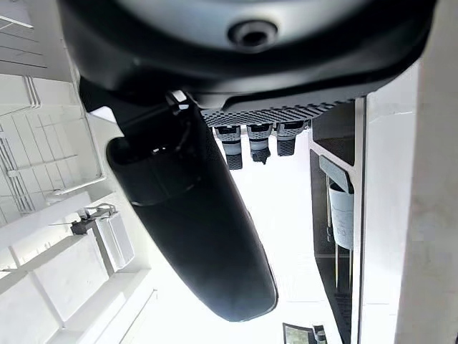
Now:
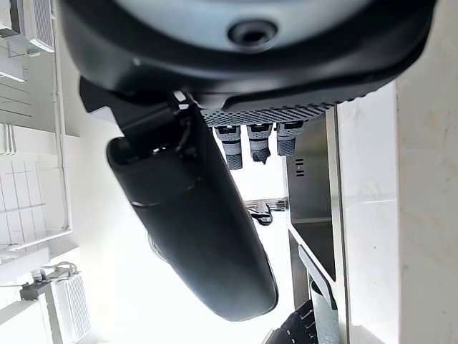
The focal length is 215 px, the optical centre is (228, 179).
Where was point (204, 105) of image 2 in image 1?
on the gripper
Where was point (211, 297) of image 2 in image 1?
on the gripper
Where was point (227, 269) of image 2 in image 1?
on the gripper
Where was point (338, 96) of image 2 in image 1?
on the gripper
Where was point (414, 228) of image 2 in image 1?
hidden
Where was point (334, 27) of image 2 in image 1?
on the gripper
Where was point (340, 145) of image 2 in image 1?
hidden
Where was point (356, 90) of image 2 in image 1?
on the gripper
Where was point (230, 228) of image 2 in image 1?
on the gripper
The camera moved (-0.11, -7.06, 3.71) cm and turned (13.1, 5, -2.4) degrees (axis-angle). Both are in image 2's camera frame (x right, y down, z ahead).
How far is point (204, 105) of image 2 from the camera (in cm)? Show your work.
Match in image 1: it moves with the camera, so can't triangulate
Depth ≈ 6.2 cm
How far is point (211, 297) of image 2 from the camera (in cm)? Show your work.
Match in image 1: it moves with the camera, so can't triangulate
Depth ≈ 7.9 cm
